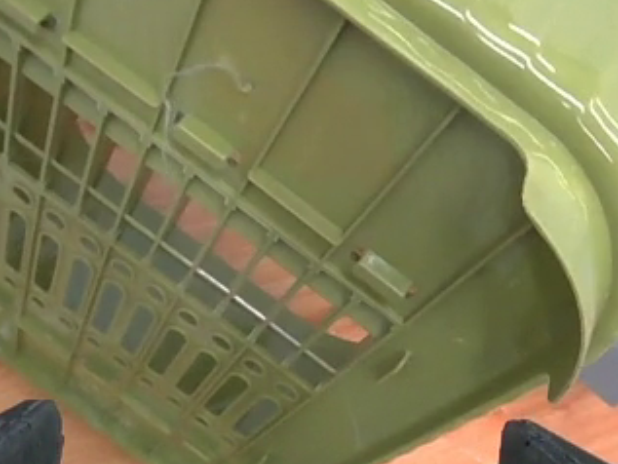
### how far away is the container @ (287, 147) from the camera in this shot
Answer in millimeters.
216

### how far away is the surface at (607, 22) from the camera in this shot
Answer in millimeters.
196

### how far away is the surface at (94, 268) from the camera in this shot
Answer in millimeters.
311

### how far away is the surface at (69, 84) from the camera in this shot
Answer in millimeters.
243

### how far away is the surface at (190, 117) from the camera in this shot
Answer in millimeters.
228

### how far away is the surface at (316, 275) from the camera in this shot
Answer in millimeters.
243

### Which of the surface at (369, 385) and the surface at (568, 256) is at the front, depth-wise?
surface at (568, 256)

